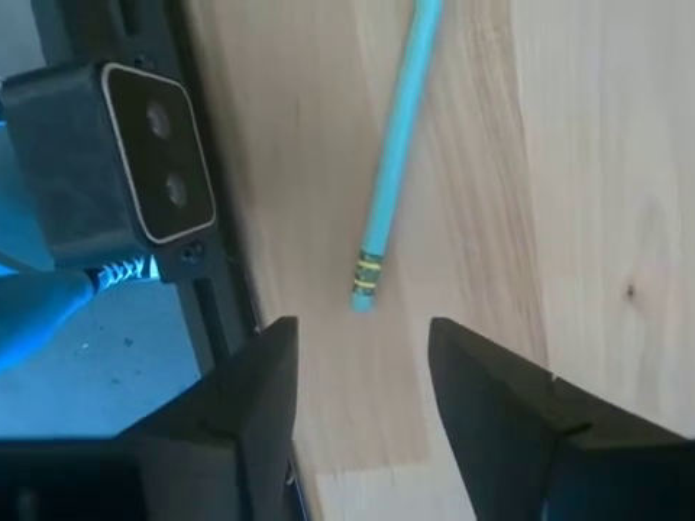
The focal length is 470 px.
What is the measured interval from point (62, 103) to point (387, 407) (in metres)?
0.14

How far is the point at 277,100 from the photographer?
0.15 m

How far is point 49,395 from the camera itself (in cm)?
18.0

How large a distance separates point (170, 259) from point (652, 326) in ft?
0.53

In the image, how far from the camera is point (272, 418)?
7.6cm

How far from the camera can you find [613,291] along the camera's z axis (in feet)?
0.52

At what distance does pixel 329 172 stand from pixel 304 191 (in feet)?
0.03

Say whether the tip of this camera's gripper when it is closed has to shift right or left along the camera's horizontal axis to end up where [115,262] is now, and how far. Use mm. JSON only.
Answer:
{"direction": "left", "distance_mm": 60}

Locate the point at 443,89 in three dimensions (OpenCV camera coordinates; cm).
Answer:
(3.0, -5.3, 14.6)

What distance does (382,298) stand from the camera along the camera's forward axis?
0.530ft

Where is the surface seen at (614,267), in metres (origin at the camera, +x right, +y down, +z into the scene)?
(0.087, 0.002, 0.156)

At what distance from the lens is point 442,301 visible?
161 millimetres

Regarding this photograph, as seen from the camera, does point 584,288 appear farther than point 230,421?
Yes

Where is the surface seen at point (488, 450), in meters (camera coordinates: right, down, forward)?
(0.023, 0.031, 0.078)

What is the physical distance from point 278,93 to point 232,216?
43 millimetres

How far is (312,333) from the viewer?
0.17 m

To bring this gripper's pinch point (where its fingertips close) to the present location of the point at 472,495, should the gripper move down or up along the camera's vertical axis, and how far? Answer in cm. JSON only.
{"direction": "down", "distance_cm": 2.5}

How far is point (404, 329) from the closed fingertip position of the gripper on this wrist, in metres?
0.06

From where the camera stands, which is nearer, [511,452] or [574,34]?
[511,452]

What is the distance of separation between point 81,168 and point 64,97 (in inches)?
0.57

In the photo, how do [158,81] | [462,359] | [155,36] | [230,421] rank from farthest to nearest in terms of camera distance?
1. [155,36]
2. [158,81]
3. [462,359]
4. [230,421]

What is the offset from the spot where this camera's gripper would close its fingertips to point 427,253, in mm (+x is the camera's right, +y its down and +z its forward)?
(20, -20, 48)

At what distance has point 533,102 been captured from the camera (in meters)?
0.15

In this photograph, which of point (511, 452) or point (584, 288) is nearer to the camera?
point (511, 452)

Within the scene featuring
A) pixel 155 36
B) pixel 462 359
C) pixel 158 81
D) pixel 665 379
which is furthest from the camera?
pixel 665 379

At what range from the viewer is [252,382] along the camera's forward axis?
7.1 cm
